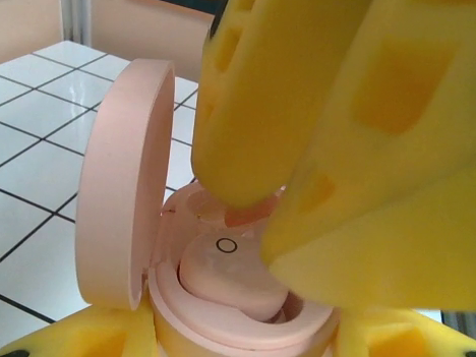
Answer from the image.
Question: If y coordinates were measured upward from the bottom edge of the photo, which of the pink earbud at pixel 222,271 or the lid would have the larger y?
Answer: The lid

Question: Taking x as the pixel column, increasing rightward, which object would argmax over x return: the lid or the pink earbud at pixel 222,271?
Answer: The pink earbud

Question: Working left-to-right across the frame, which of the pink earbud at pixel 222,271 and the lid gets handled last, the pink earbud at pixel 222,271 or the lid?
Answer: The pink earbud

